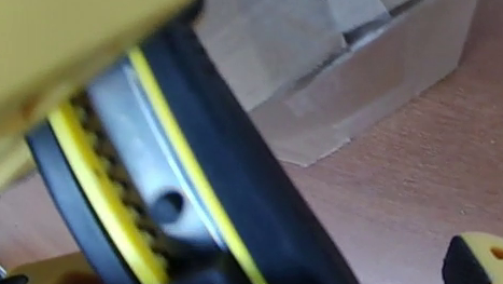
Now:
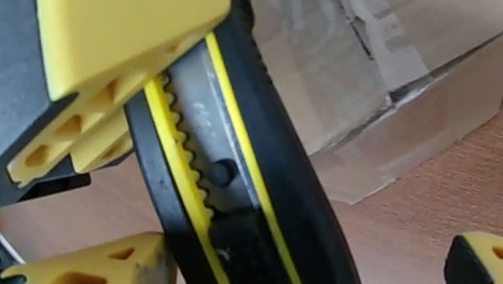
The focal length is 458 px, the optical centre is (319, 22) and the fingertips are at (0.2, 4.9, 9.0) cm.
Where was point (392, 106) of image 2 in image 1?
[347, 49]
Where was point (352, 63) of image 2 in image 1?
[301, 2]
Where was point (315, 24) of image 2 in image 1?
out of view
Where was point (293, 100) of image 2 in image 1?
[235, 49]
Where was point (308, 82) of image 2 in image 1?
[253, 25]
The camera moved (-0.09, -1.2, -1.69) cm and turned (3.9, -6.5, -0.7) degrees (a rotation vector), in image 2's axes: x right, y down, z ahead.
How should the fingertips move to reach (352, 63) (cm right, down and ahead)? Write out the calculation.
In image 1: (301, 2)
Lens distortion: small
With the camera's turn undone = (301, 2) rotated by (-3.9, 6.5, 0.7) degrees = (353, 33)
Shift in y = 33 − 63 = -30 px
Pixels from centre = 33 − 22 = 11 px
Depth = (focal length × move down − pixels from centre × move ahead) / shift = (458 × (-1.2) − 11 × (-1.69)) / (-30) = (-549.6 − (-18.59)) / (-30) = -531.01 / (-30) = 17.7 cm
Right of the camera = (x − centre x) × depth / focal length = (352 − 319) × 17.7 / 458 = 1.3 cm
Down from the camera = (y − centre y) × depth / focal length = (63 − 22) × 17.7 / 458 = 1.6 cm
Offset = (right, down, depth) − fingertips = (1.3, 1.6, 17.7) − (0.2, 4.9, 9.0) = (1.1, -3.3, 8.7) cm
Is that point where the fingertips would close? no
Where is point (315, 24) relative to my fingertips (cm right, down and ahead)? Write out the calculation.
In image 1: out of view, so can't triangulate
Depth by eye ≈ 19.5 cm
Right of the camera = (x − centre x) × depth / focal length = (315 − 319) × 19.5 / 458 = -0.2 cm
Down from the camera = (y − centre y) × depth / focal length = (24 − 22) × 19.5 / 458 = 0.1 cm
Offset = (right, down, depth) − fingertips = (-0.2, 0.1, 19.5) − (0.2, 4.9, 9.0) = (-0.4, -4.8, 10.5) cm
Is that point where the fingertips would close? no
